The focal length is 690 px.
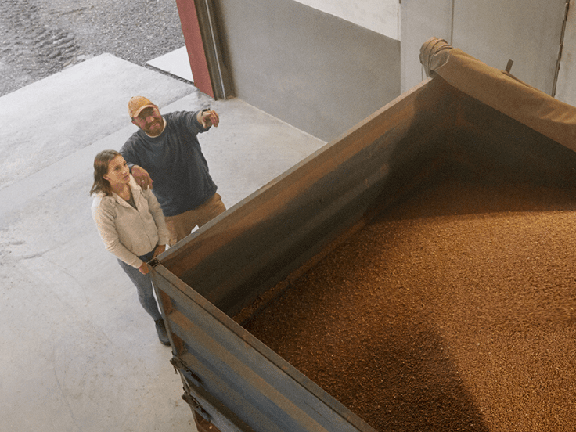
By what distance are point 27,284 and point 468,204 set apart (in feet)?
8.56

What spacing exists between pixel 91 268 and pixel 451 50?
2449 mm

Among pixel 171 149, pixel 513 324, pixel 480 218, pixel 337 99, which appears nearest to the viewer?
pixel 513 324

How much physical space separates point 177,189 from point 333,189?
3.67ft

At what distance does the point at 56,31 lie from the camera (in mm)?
7094

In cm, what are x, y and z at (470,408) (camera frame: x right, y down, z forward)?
(55, 58, 204)

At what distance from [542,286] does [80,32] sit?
5.93m

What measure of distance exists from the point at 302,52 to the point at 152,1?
134 inches

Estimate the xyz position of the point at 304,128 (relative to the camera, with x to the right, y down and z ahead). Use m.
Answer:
(0.13, -0.67, 5.25)

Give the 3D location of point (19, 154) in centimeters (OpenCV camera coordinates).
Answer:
(-203, -46, 526)

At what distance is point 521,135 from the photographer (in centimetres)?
298

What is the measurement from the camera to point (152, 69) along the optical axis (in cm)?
626

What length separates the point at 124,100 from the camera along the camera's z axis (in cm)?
583

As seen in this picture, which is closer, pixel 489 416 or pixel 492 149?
pixel 489 416

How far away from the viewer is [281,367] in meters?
1.72

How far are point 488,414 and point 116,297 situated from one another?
247 centimetres

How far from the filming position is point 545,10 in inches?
127

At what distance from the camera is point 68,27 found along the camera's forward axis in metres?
7.15

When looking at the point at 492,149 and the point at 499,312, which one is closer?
the point at 499,312

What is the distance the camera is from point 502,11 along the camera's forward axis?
11.2 feet

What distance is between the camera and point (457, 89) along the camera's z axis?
3.05 meters

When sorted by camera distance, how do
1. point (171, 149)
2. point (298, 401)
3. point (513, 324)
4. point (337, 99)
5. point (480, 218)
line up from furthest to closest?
point (337, 99)
point (171, 149)
point (480, 218)
point (513, 324)
point (298, 401)

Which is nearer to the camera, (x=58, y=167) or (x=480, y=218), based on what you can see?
(x=480, y=218)
